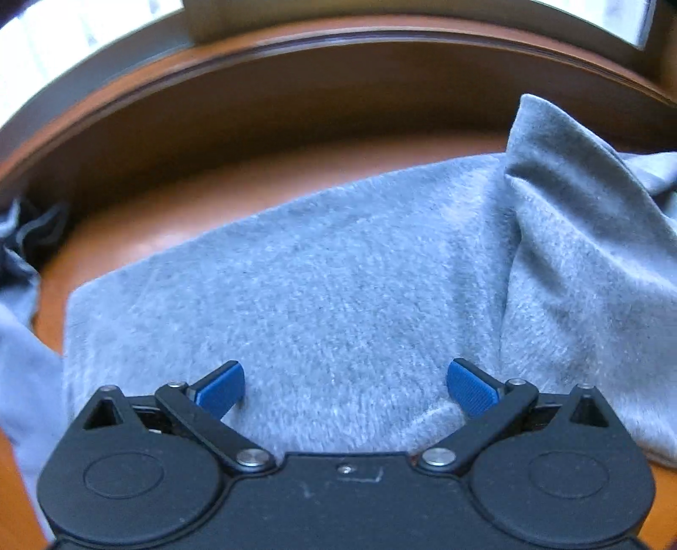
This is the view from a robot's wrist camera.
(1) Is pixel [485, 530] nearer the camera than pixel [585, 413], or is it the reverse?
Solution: pixel [485, 530]
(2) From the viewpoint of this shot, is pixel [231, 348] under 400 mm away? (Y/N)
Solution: Y
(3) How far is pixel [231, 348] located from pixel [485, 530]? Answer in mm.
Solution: 139
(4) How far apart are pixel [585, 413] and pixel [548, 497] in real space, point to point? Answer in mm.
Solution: 52
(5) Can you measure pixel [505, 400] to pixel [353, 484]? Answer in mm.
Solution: 54
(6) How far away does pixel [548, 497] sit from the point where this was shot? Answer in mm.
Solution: 42
